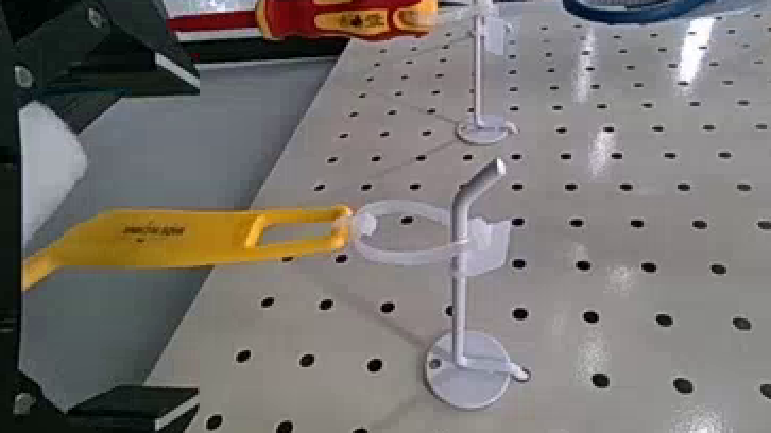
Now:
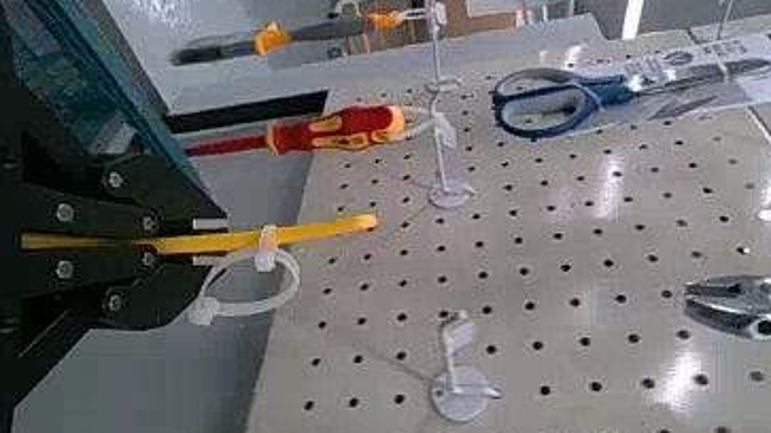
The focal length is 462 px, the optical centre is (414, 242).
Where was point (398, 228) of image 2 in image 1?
[412, 160]
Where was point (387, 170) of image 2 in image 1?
[409, 103]
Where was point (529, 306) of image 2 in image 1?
[582, 265]
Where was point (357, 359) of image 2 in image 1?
[326, 305]
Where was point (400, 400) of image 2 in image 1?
[376, 366]
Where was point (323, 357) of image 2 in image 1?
[279, 297]
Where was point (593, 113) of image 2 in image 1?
[706, 3]
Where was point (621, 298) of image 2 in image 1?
[718, 269]
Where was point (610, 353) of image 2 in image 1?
[705, 340]
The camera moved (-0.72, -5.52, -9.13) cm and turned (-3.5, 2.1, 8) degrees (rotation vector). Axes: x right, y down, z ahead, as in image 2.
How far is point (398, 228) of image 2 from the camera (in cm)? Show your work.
Match in image 1: (412, 160)
Lens distortion: small
Corrected for the turn = (412, 160) rotated by (3.5, -2.1, -8) degrees = (381, 133)
Parallax in y = 133 − 228 = -95 px
Pixels from centre = 133 − 242 = -109 px
Depth = (focal length × move down − pixels from centre × move ahead) ÷ parallax = (462 × (-5.52) − (-109) × (-9.13)) ÷ (-95) = (-2550.24 − 995.17) ÷ (-95) = -3545.41 ÷ (-95) = 37.3 cm
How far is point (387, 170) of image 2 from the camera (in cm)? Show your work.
Match in image 1: (409, 103)
Lens distortion: small
Corrected for the turn = (409, 103) rotated by (3.5, -2.1, -8) degrees = (370, 75)
Parallax in y = 75 − 170 = -95 px
Pixels from centre = 75 − 242 = -167 px
Depth = (focal length × move down − pixels from centre × move ahead) ÷ parallax = (462 × (-5.52) − (-167) × (-9.13)) ÷ (-95) = (-2550.24 − 1524.71) ÷ (-95) = -4074.95 ÷ (-95) = 42.9 cm
